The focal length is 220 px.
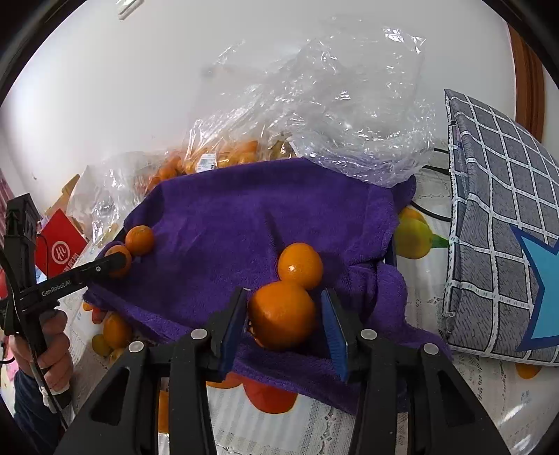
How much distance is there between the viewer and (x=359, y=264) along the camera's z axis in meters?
0.148

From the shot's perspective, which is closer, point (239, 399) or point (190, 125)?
point (239, 399)

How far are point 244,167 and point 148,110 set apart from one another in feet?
1.306

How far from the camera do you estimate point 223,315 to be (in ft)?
0.299

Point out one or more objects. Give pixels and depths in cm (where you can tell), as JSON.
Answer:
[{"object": "grey checked cushion", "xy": [500, 224]}, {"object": "towel", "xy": [245, 217], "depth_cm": 23.6}]

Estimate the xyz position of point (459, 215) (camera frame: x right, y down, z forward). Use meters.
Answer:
(0.149, -0.020, 0.136)

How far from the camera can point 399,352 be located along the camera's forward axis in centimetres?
6.7

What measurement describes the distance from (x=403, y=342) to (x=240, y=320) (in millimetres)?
81

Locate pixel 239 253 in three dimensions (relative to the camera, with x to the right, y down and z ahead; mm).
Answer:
(-42, 14, 198)

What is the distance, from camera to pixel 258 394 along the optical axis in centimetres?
11.3

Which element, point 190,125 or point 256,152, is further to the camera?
point 190,125

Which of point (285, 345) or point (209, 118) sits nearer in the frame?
point (285, 345)

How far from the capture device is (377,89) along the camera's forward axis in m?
0.169

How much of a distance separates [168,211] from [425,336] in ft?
1.121

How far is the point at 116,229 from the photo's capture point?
33.6 cm

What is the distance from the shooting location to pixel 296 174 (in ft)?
0.778

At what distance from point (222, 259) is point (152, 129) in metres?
0.478

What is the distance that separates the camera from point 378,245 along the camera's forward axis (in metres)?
0.135
